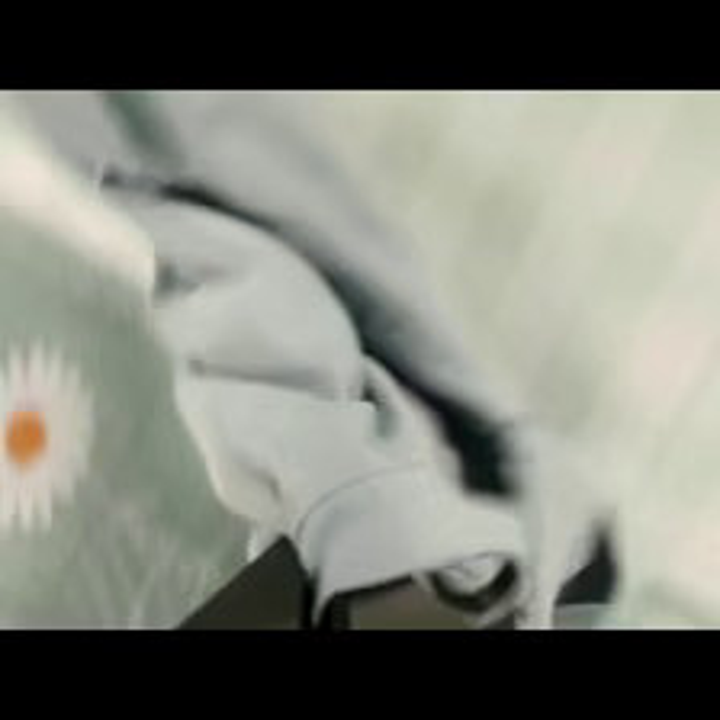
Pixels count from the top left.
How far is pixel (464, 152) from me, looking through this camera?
Close to 428 millimetres.
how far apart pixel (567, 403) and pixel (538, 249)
Just about 89 millimetres.
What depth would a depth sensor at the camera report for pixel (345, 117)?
Roughly 445 millimetres from the viewpoint.
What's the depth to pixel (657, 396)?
The depth is 400 millimetres.
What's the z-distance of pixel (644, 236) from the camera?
About 399 millimetres.
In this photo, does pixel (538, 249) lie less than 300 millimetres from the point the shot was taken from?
no
